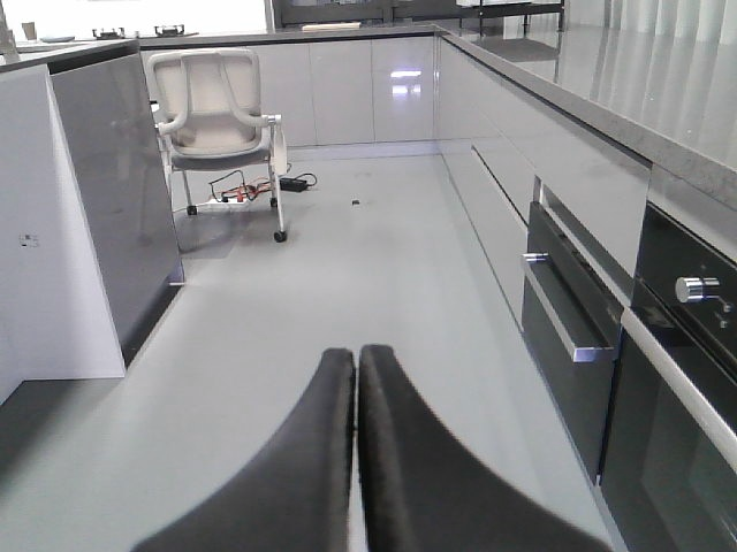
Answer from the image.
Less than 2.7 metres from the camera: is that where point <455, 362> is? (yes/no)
Yes
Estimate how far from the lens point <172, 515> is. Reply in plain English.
1.24 metres.
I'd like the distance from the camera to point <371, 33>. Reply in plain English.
About 3.52 metres from the camera.
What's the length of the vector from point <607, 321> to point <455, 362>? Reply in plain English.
~0.74 metres
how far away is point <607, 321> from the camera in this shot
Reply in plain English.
Roughly 0.99 metres from the viewpoint.
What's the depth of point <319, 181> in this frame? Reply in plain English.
The camera is 3.48 metres from point <319, 181>.
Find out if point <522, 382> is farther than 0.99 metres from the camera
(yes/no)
Yes
